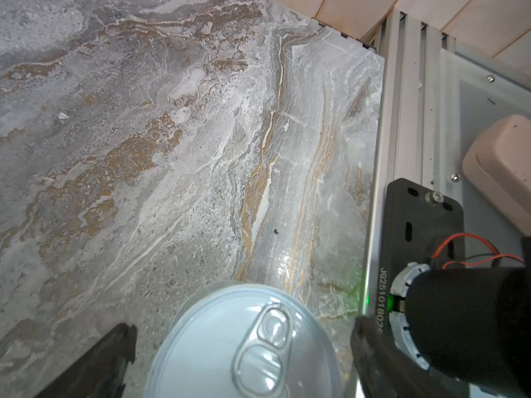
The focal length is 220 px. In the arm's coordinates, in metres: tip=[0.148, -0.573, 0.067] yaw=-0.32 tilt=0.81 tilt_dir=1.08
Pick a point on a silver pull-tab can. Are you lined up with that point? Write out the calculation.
Silver pull-tab can: pixel (248, 347)
Where the gripper would land if it went straight down: (238, 334)
Gap right in the picture ≈ 0.003 m
Gap up in the picture ≈ -0.002 m
Picture right, in the arm's axes = (cos(yaw), sin(yaw)) = (cos(-0.32), sin(-0.32)) = (0.949, -0.315)
Picture up, in the arm's axes = (-sin(yaw), cos(yaw)) = (0.315, 0.949)
Move = gap right · picture right + gap up · picture up = 0.003 · (0.949, -0.315) + (-0.002) · (0.315, 0.949) = (0.002, -0.003) m
Goal = tip + move = (0.148, -0.573) + (0.002, -0.003) = (0.150, -0.576) m
Distance to move = √(0.002² + (-0.003)²) = 0.004 m
Lined up (within 0.02 m)? 0.004 < 0.02, so yes
